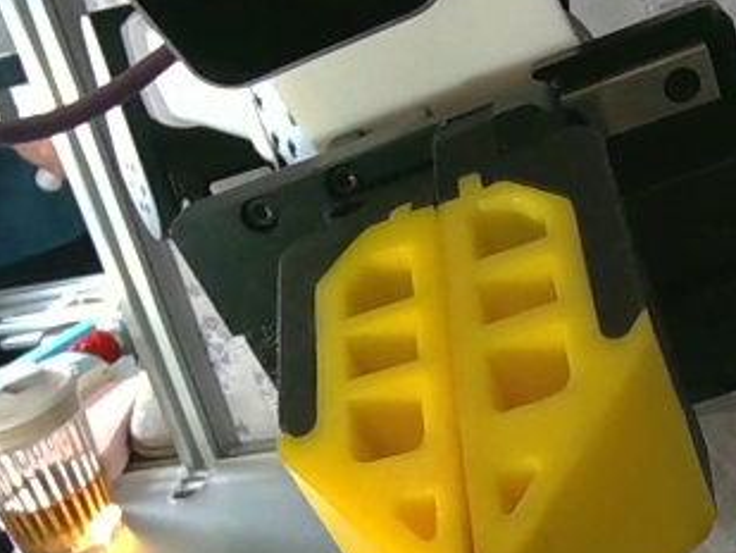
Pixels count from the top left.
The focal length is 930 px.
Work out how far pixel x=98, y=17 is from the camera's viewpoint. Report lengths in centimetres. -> approx. 48.9 centimetres
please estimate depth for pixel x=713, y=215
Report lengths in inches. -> approx. 6.1 inches
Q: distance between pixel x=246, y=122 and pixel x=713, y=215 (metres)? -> approx. 0.258 metres
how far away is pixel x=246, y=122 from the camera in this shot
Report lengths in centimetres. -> approx. 38.5 centimetres
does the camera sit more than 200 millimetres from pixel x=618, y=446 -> no
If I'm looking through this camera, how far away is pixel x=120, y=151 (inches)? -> approx. 20.6 inches
